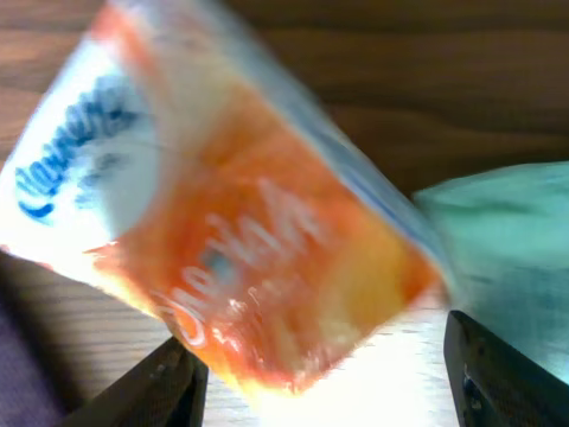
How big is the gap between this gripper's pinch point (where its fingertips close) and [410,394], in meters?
0.04

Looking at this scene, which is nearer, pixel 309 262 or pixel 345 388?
pixel 309 262

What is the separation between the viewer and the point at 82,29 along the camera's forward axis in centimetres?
8.5

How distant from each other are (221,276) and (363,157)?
1.56 inches

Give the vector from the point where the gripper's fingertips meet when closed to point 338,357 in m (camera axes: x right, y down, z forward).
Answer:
(0.003, -0.007, -0.022)

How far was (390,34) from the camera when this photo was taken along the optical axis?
0.08 meters

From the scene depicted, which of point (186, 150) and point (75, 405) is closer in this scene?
point (186, 150)

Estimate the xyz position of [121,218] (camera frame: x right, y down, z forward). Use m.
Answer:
(-0.027, 0.001, 0.066)

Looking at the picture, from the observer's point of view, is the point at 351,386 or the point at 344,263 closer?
the point at 344,263

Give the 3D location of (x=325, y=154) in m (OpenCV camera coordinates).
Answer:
(0.007, -0.010, 0.065)

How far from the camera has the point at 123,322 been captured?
11.6cm

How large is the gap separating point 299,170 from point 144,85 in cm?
2.7

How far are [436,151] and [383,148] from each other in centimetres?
1.2

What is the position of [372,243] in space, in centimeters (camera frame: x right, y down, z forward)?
(1.6, 0.5, 6.7)

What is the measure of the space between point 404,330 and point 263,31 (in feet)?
0.28

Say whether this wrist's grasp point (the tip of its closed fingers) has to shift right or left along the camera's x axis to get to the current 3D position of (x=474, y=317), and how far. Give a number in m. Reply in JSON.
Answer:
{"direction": "right", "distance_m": 0.040}

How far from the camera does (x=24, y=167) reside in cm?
6.4

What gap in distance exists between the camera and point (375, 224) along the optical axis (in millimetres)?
67

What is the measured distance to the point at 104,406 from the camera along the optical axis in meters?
0.06

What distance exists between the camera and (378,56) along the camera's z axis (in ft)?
0.26

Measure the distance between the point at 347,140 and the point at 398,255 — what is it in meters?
0.03

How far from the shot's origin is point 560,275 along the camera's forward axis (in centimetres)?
8.2

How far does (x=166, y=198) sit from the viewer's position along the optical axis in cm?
6.5

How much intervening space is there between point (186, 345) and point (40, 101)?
66 mm

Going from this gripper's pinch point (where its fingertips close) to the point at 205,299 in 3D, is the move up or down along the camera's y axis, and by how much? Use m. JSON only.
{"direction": "up", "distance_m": 0.019}
